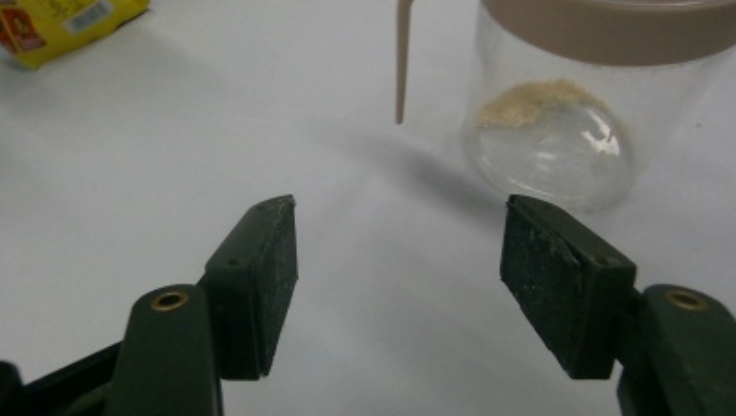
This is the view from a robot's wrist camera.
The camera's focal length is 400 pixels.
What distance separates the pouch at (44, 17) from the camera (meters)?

Around 0.261 m.

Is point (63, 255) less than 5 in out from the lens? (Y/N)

N

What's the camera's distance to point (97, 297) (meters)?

Approximately 0.174 m.

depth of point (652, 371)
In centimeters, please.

About 6.2 cm from the camera.

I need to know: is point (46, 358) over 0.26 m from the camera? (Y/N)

N

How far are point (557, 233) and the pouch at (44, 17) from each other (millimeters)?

Roughly 337 mm.

